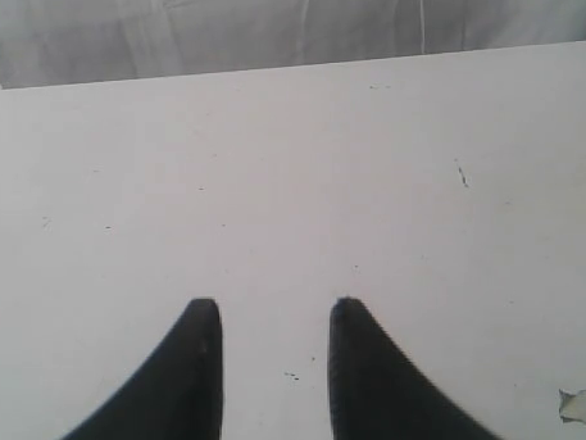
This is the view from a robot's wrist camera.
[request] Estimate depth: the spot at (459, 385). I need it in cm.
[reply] About 33.6cm
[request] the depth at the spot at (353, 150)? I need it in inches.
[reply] About 21.6in
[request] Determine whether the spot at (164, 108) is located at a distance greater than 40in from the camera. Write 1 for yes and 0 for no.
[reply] 0
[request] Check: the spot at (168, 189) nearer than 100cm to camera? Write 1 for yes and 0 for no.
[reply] 1
